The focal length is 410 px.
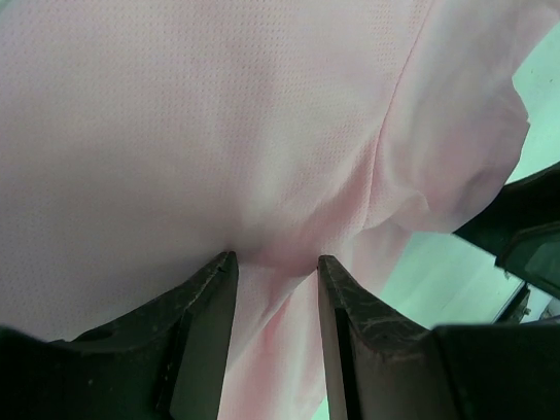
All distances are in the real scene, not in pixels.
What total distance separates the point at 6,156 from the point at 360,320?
0.086 m

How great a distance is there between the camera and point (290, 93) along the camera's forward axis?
13.2 cm

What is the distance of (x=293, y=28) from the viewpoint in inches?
4.91

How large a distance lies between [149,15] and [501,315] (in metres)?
0.563

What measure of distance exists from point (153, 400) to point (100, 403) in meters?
0.013

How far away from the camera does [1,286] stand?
3.97 inches

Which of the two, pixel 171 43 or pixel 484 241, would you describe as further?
pixel 484 241

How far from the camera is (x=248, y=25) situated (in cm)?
11.5

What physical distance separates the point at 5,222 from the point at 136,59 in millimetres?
50

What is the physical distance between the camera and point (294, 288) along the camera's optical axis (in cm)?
17.1

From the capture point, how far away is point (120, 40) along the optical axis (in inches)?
3.82

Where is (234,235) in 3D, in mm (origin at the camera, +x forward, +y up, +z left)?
(143, -9, 16)

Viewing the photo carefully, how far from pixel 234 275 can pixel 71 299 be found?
5.4 centimetres

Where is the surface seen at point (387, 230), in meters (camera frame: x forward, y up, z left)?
(0.216, -0.011, -0.058)

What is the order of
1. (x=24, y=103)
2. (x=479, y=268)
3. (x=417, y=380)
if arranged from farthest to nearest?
(x=479, y=268) → (x=24, y=103) → (x=417, y=380)

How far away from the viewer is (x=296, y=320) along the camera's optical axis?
184 millimetres

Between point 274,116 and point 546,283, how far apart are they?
0.112 m

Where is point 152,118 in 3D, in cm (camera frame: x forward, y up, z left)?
(10.9, 2.4, 3.4)

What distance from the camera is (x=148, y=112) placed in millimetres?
107

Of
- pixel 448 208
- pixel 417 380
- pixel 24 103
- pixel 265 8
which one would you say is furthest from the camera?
pixel 448 208

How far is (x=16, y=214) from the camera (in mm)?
98

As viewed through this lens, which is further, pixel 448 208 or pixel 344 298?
pixel 448 208

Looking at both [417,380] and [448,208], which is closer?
[417,380]
